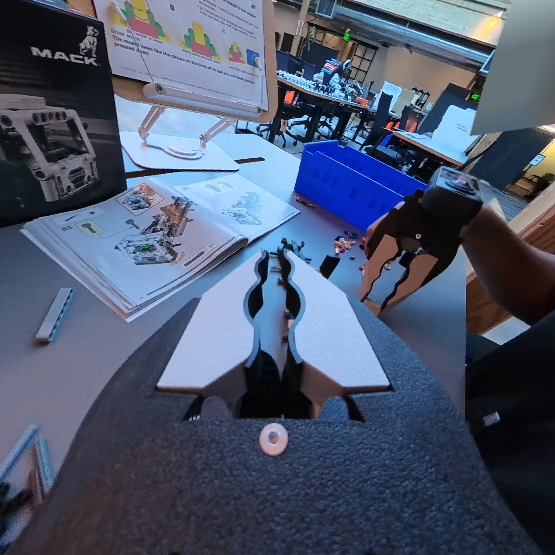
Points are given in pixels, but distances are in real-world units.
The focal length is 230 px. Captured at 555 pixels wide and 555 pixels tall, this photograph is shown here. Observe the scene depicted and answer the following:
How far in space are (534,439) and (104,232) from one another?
496 mm

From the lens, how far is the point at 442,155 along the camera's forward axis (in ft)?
7.52

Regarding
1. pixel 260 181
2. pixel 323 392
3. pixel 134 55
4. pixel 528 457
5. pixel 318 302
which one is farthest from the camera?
pixel 260 181

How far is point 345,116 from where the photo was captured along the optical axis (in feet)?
13.11

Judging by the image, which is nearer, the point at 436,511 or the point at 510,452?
the point at 436,511

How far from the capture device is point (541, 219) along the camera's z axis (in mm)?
613

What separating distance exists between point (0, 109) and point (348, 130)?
19.249ft

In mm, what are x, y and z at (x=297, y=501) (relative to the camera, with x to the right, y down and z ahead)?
(4, 40, 42)

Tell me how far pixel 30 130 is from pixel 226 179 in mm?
302

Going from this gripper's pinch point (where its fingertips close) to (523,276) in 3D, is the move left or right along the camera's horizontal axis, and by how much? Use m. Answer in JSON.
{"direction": "right", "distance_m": 0.359}

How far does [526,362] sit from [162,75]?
603mm

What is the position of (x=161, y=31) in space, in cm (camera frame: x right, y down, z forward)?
(-16.8, -35.6, 33.6)

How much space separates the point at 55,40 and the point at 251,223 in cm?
27.3

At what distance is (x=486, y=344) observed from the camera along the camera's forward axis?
434 millimetres

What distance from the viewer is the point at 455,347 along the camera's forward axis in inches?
13.43

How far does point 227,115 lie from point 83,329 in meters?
0.42

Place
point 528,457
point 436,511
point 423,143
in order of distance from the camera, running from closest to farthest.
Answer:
point 436,511 → point 528,457 → point 423,143

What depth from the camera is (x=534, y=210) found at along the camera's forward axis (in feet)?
2.17

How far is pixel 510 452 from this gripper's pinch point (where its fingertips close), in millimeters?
290

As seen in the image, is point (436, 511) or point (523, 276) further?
point (523, 276)

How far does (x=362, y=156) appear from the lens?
0.62m

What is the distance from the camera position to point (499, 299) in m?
0.38

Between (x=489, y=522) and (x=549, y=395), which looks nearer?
(x=489, y=522)

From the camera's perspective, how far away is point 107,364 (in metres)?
0.19

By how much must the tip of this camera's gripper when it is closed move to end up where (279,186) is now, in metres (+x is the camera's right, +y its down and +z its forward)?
(0.005, -0.203, 0.407)

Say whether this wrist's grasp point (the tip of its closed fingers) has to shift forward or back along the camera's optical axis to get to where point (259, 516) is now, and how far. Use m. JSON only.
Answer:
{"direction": "back", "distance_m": 0.113}

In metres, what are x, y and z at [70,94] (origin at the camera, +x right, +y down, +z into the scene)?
(-0.212, -0.187, 0.238)
